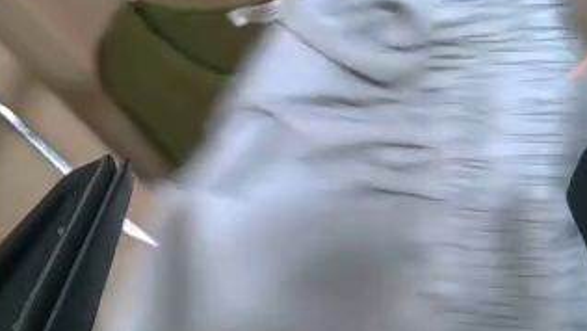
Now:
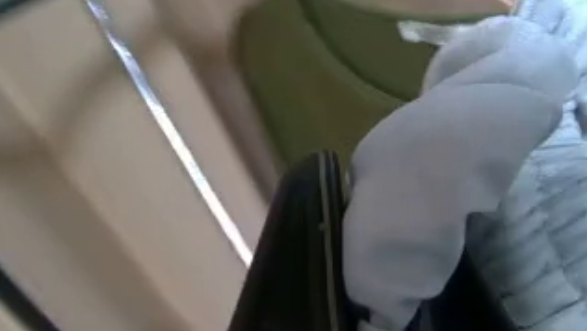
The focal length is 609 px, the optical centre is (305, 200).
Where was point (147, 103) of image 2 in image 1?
[39, 148]
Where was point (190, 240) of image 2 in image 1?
[119, 263]
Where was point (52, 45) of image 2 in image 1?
out of view
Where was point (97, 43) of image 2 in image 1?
out of view
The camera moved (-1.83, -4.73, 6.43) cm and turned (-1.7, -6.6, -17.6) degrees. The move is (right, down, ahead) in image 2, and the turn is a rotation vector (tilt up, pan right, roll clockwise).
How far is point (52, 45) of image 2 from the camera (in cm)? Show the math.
In image 1: out of view, so can't triangulate
Estimated depth ≈ 50.4 cm
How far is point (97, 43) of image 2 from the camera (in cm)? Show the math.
In image 1: out of view, so can't triangulate
Estimated depth ≈ 52.1 cm
